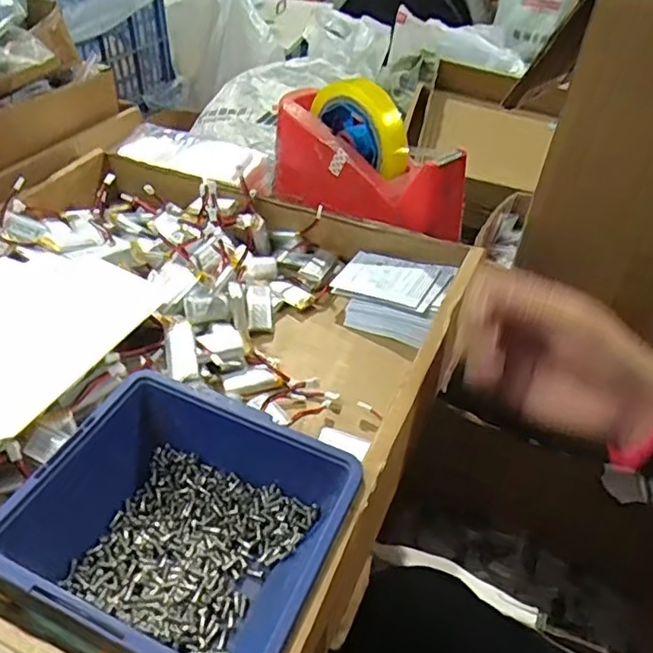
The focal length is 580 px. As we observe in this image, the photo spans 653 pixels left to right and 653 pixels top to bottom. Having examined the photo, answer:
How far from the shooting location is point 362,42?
5.147 ft

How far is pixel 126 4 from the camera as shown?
1.472 m

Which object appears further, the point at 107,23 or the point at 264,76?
the point at 107,23

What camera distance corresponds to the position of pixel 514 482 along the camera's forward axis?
0.951 metres

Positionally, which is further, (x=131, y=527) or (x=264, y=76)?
(x=264, y=76)

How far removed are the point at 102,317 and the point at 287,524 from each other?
20.8 centimetres

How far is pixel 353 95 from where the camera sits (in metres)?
0.482

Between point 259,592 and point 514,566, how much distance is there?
2.655 feet

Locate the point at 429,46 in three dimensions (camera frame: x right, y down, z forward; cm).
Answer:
(26.2, -71.5, 148.7)

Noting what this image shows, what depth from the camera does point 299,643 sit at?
0.776 feet

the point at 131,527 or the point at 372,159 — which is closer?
the point at 131,527

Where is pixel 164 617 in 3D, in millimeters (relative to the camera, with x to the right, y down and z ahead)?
(-77, 138, 276)

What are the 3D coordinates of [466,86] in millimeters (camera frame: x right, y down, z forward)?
(290, -499, 1210)

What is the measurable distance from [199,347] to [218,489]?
0.108 metres

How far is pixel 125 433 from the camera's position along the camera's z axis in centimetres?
32.3

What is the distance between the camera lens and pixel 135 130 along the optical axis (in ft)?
2.048

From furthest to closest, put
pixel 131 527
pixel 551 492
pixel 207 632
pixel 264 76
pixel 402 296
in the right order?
pixel 264 76, pixel 551 492, pixel 402 296, pixel 131 527, pixel 207 632

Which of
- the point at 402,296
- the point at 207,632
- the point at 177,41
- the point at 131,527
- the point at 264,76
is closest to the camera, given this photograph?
the point at 207,632

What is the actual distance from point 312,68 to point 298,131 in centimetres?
82.6

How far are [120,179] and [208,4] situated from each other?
1.422 metres

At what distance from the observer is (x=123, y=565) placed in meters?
0.299

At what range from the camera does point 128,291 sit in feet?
1.349

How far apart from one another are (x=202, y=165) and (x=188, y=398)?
12.71 inches
